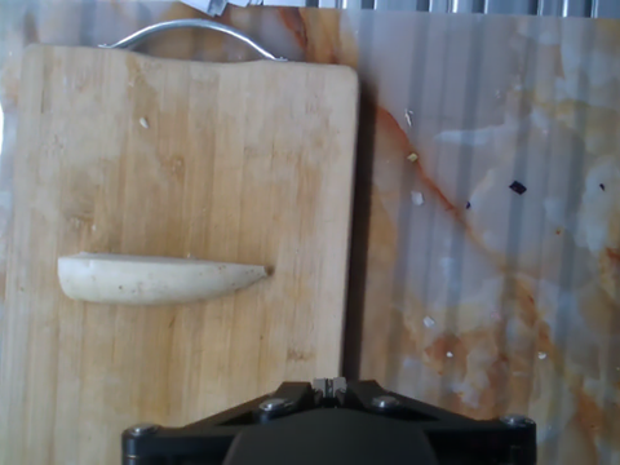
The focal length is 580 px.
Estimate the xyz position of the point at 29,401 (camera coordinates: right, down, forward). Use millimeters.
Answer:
(-196, 118, 423)

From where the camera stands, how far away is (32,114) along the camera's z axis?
1.373ft

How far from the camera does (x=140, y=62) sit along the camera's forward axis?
0.414m

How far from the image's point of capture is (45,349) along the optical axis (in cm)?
42.2

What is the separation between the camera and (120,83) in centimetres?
41.5

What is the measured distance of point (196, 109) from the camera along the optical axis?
1.354ft

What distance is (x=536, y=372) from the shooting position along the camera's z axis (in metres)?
0.424

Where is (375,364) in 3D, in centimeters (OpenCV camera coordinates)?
(4.8, 9.8, 42.9)

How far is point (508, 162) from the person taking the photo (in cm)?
42.1

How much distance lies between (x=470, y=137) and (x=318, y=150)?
11.3 cm

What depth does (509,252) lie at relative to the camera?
1.388 ft

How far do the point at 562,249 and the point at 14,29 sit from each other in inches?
16.92

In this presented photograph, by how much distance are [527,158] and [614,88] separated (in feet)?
0.265

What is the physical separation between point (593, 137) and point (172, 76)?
306 millimetres

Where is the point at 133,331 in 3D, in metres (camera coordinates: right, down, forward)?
(-0.123, 0.069, 0.418)

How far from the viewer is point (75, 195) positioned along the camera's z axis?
0.418 metres

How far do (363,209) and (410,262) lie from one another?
0.052 meters

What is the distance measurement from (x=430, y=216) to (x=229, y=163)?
0.150 m
